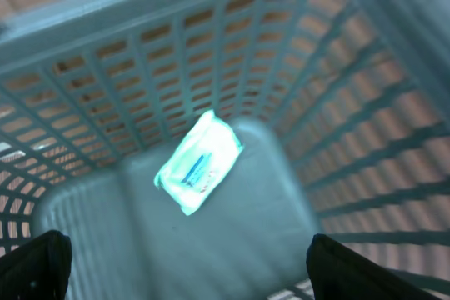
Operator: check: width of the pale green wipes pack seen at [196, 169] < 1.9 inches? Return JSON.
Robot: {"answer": false}
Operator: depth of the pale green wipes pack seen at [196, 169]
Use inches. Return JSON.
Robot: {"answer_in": 13.7}
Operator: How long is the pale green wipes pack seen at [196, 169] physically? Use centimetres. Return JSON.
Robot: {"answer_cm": 12.0}
